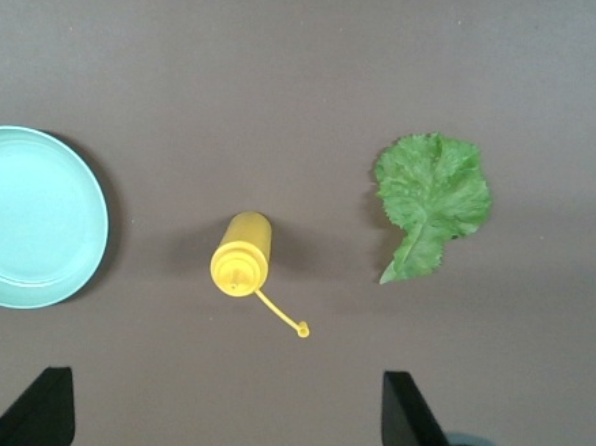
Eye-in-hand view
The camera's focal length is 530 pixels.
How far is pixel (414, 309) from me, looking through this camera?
60cm

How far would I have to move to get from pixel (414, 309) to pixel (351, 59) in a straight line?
28cm

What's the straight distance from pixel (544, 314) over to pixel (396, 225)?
20cm

